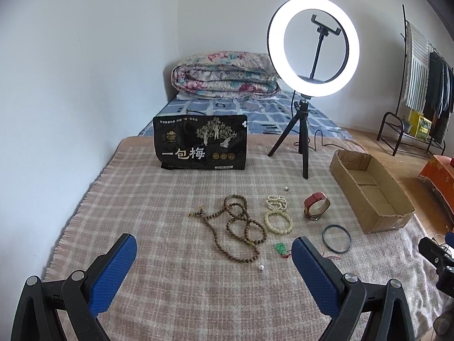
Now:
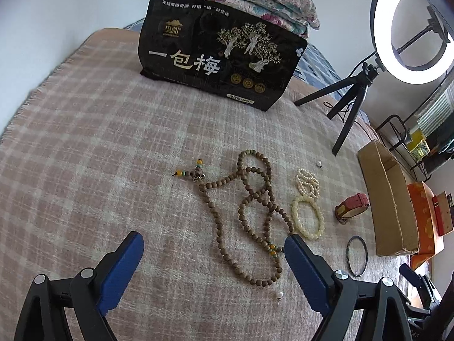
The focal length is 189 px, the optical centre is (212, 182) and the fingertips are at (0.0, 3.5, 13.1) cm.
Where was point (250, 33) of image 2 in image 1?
[212, 126]
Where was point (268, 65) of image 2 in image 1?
[231, 141]
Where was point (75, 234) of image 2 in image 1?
[138, 249]
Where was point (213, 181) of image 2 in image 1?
[210, 215]
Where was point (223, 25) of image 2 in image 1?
[197, 127]
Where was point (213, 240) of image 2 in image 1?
[213, 242]
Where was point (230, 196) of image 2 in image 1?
[221, 220]
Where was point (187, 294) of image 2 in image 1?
[200, 270]
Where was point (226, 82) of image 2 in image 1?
[211, 160]
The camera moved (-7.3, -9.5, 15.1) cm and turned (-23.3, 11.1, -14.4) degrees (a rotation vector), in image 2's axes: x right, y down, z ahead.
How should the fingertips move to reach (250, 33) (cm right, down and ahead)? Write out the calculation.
Same point in image 1: (212, 126)
Lens distortion: too large to triangulate
Estimated depth ≈ 19.3 cm
Right of the camera ≈ 5.3 cm
Down from the camera ≈ -20.3 cm
From the fingertips = (right, down, depth) − fingertips = (5.3, -20.3, 19.3) − (0.0, 3.5, 13.1) = (5.3, -23.8, 6.2) cm
Would the fingertips close on that exact spot? no
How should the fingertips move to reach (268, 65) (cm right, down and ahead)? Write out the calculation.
Same point in image 1: (231, 141)
Lens distortion: too large to triangulate
Estimated depth ≈ 23.0 cm
Right of the camera ≈ 8.3 cm
Down from the camera ≈ -17.2 cm
From the fingertips = (right, down, depth) − fingertips = (8.3, -17.2, 23.0) − (0.0, 3.5, 13.1) = (8.3, -20.7, 9.9) cm
Would the fingertips close on that exact spot? no
